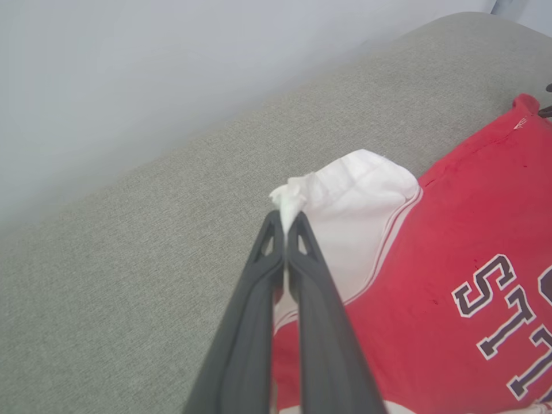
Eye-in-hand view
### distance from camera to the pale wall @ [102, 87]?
42.0 centimeters

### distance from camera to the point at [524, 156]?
28.3 centimeters

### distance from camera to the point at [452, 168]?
28.5 centimeters

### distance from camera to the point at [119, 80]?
42.6 centimeters

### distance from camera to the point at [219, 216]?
28.9 centimeters

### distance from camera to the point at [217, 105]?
54.7 centimeters

